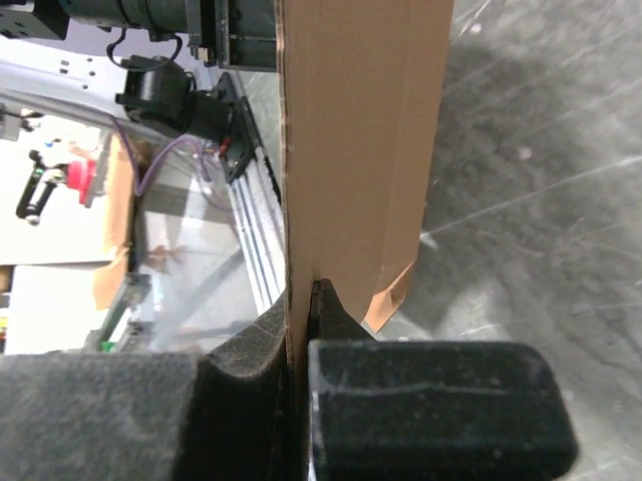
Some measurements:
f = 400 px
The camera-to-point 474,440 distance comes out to 1.2 in.
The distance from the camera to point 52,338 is 97.3 in.
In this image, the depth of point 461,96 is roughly 11.6 in.
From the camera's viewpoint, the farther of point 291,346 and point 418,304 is point 418,304.
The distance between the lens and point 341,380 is 1.3 in.
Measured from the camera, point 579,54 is 9.3 in away.
